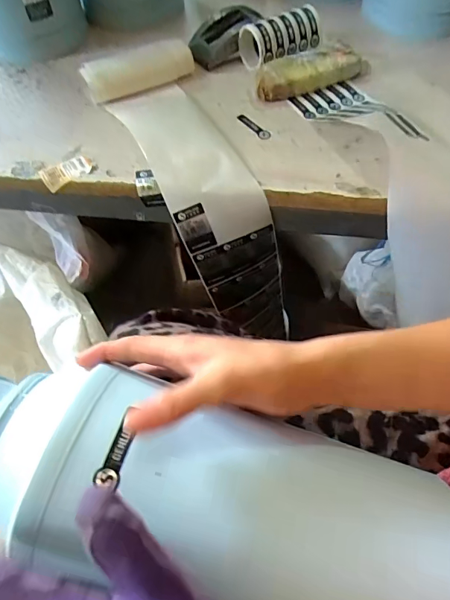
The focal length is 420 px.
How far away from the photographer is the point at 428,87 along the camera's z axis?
55.8 cm

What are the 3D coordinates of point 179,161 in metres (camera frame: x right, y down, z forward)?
(-0.050, -0.151, 0.458)

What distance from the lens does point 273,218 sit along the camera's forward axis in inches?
18.44

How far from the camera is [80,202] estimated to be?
0.47 m

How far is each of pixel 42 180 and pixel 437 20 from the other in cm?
59.0

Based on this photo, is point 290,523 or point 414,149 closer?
point 290,523

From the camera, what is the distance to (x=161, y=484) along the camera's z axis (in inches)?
9.94

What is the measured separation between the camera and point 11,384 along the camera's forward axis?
0.33m

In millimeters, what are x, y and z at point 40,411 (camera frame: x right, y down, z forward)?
(-134, 81, 308)

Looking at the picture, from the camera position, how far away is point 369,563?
248 millimetres

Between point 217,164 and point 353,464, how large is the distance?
32.9 cm

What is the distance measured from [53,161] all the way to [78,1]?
312mm

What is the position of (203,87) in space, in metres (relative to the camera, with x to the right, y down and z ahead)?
(-0.029, -0.279, 0.553)

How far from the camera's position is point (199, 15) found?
0.66 m

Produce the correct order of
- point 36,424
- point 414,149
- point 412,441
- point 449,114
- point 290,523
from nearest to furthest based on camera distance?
point 290,523 < point 36,424 < point 412,441 < point 414,149 < point 449,114

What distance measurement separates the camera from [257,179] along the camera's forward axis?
458 mm

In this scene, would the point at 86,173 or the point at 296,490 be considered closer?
the point at 296,490

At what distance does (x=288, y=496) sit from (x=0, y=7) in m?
0.65

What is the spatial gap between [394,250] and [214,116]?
0.27 m

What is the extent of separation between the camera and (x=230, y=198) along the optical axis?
1.483 feet

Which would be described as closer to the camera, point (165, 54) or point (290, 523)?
point (290, 523)

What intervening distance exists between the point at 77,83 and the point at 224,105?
0.20 metres

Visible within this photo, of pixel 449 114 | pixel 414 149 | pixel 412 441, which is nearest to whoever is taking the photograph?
pixel 412 441
